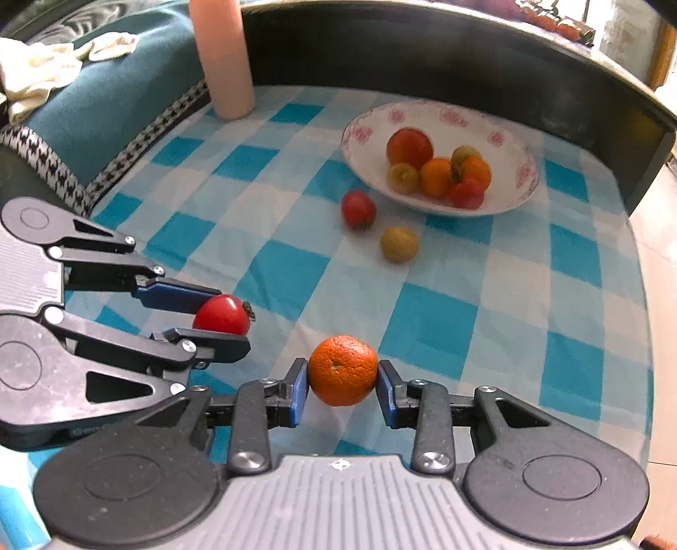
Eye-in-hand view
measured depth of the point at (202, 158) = 0.310 meters.
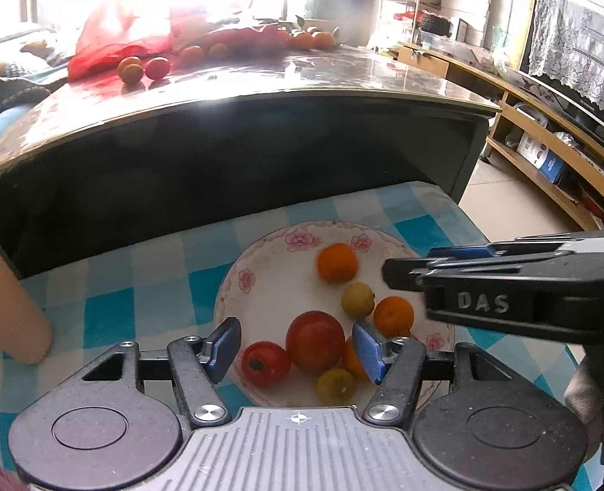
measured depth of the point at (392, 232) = 0.311 meters.
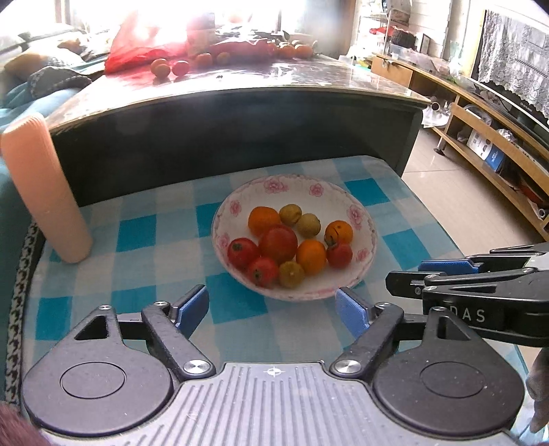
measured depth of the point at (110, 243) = 0.281 meters.
